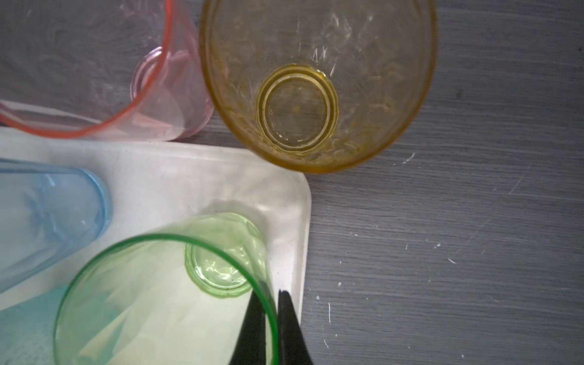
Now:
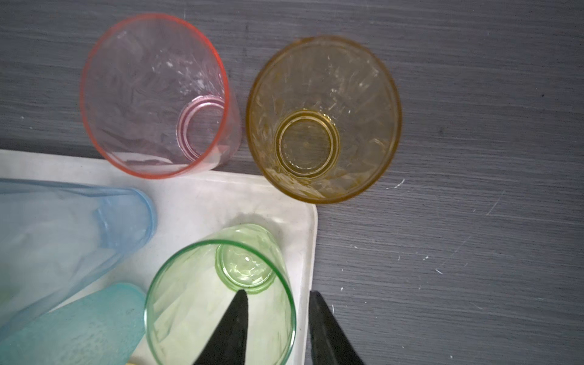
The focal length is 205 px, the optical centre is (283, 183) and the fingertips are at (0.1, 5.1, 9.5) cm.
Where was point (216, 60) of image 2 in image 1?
out of view
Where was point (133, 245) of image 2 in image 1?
[78, 238]
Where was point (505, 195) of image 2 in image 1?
[531, 171]
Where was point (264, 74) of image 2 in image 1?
out of view
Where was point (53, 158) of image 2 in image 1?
out of view
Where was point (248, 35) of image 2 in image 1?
out of view
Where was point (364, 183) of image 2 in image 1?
[373, 147]
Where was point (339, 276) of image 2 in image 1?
[336, 269]
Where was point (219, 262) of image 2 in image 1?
[190, 259]
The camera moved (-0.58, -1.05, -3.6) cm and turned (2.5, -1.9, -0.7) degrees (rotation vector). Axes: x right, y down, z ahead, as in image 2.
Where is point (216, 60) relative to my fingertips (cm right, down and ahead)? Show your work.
Same point in image 1: out of view, so can't triangulate
Depth ≈ 11.3 cm
Right of the camera ≈ -3.7 cm
Down from the camera ≈ -6.4 cm
From the fingertips = (right, down, depth) − fingertips = (-3.7, -6.4, 11.3) − (0.1, 5.1, 9.5) = (-3.8, -11.5, 1.8) cm
Between the fingers? no
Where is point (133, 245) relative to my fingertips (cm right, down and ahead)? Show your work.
Same point in image 1: (78, 238)
Lens distortion: small
Corrected for the turn = (78, 238) rotated by (-2.5, 1.9, 0.7) degrees = (88, 243)
Shift in x = 88 − 133 = -45 px
Pixels from centre = 88 − 283 = -195 px
Depth = (focal length × move right − pixels from centre × move ahead) ÷ shift = (205 × (-0.58) − (-195) × (-3.6)) ÷ (-45) = (-118.9 − 702) ÷ (-45) = -820.9 ÷ (-45) = 18.2 cm
Right of the camera ≈ -13.3 cm
Down from the camera ≈ 5.2 cm
From the fingertips = (right, down, depth) − fingertips = (-13.3, 5.2, 18.2) − (0.1, 5.1, 9.5) = (-13.4, 0.1, 8.7) cm
Between the fingers? no
